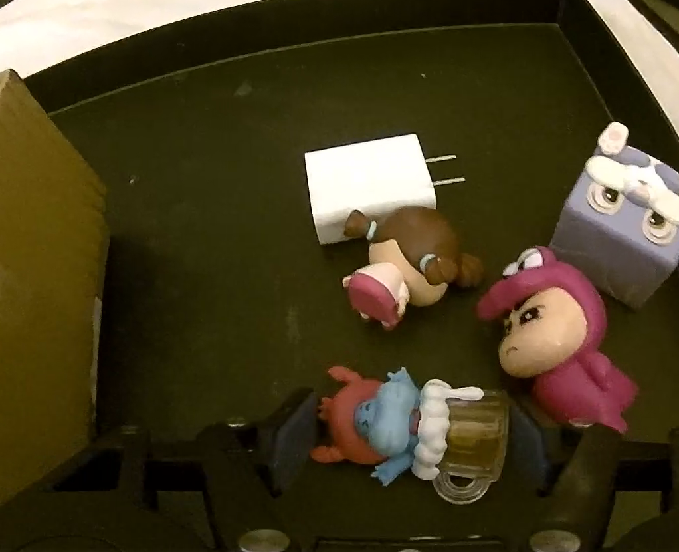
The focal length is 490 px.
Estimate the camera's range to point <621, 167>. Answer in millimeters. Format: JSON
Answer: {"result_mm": 148}
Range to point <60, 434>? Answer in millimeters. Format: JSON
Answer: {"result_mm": 132}
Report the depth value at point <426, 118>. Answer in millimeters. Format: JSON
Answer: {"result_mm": 222}
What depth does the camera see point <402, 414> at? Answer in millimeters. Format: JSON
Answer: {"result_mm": 121}
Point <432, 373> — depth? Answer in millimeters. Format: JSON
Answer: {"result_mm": 165}
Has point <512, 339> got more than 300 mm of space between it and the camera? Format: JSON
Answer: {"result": false}
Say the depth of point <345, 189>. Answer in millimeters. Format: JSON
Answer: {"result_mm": 182}
